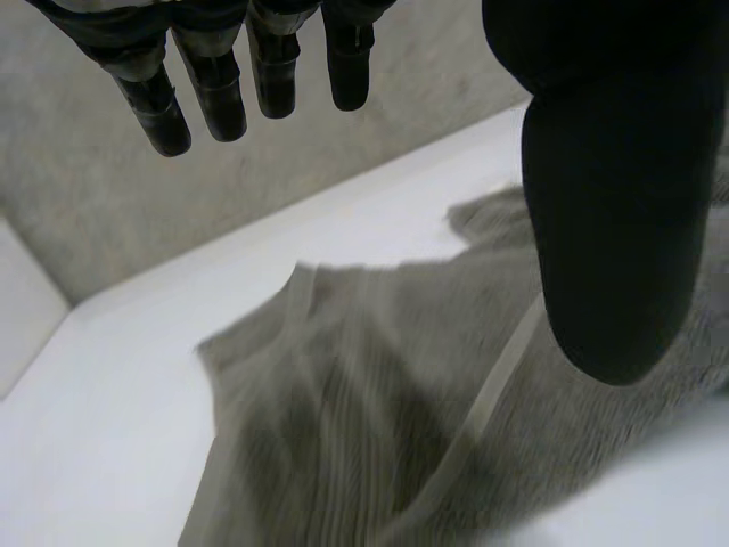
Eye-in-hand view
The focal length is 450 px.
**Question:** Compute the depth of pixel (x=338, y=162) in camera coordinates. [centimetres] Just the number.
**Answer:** 79.7

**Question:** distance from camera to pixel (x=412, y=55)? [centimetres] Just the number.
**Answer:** 77.6

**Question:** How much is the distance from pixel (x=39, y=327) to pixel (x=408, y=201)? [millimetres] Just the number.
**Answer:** 539

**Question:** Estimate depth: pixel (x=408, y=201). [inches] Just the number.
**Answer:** 23.6

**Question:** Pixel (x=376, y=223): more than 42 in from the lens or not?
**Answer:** no

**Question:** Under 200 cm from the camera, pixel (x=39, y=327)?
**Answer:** yes

